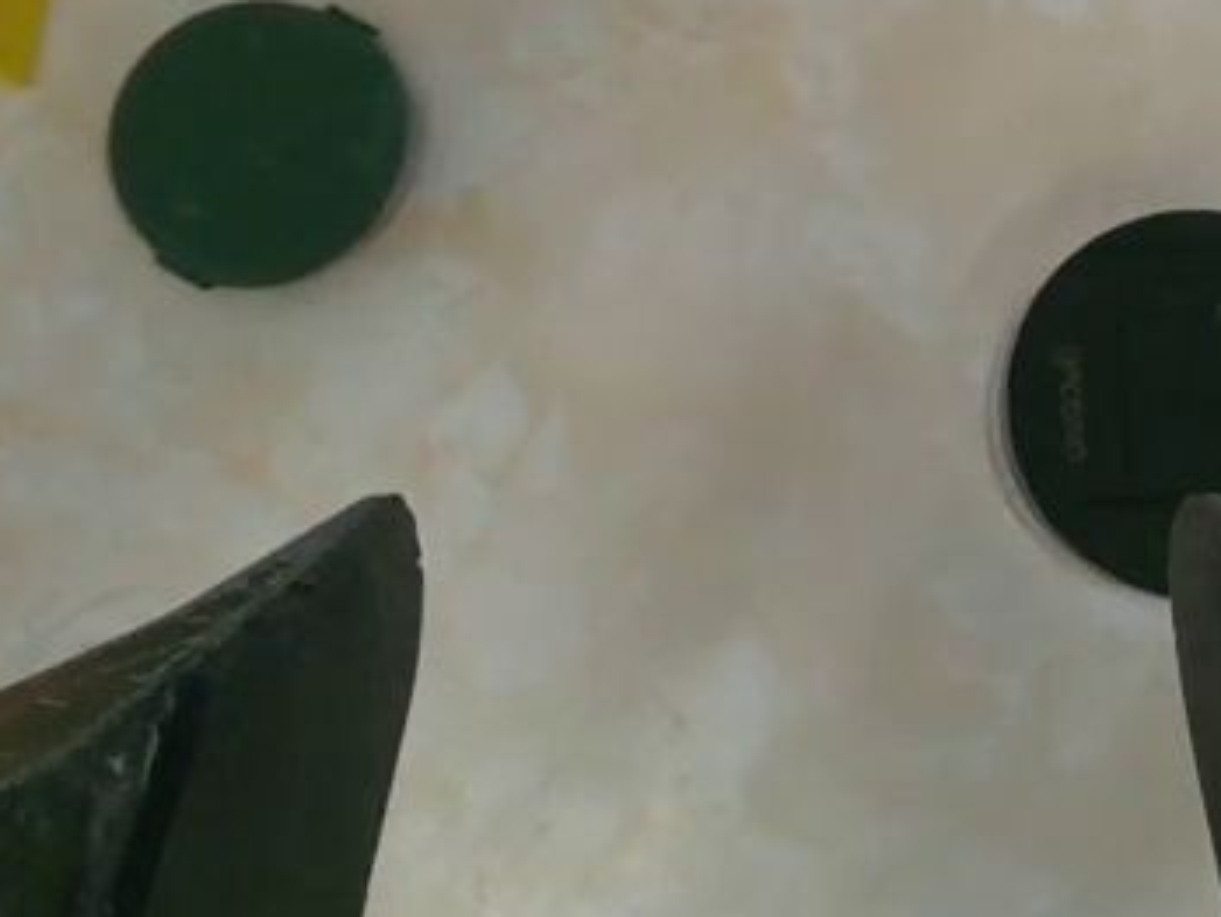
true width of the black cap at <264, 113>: 5.2 cm
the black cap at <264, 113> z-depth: 26.2 cm
